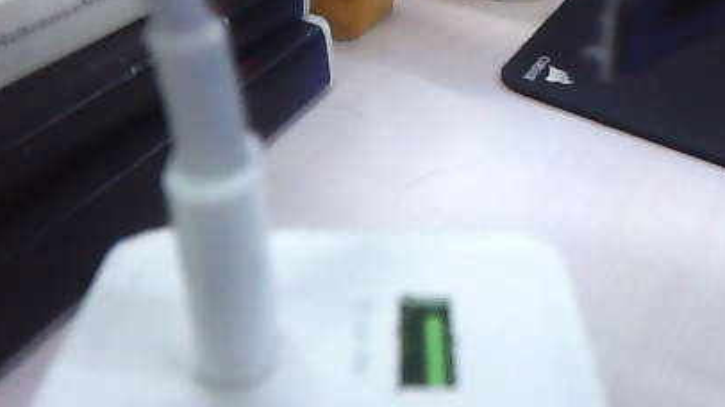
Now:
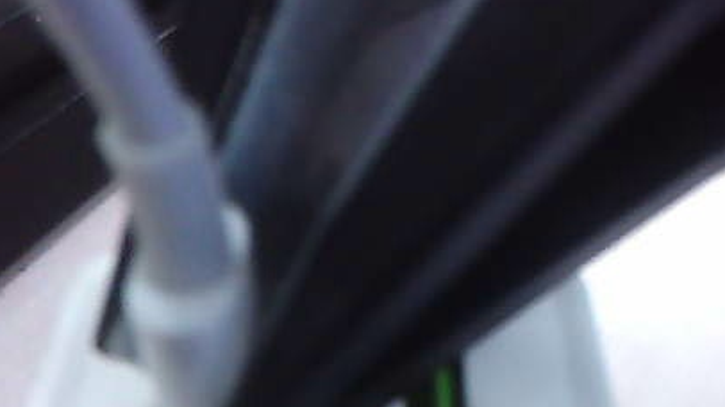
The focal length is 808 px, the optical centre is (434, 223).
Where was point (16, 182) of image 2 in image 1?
out of view
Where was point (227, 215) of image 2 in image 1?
moved
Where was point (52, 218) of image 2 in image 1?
[27, 336]
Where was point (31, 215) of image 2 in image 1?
[8, 333]
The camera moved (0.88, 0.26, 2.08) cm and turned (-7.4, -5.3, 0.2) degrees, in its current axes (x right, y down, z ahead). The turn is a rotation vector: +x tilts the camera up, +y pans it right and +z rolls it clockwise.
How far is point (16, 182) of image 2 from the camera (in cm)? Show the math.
In image 1: out of view, so can't triangulate
Depth by eye ≈ 18.8 cm
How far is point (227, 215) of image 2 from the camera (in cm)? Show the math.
In image 1: it moved, so can't triangulate
Depth by eye ≈ 5.2 cm
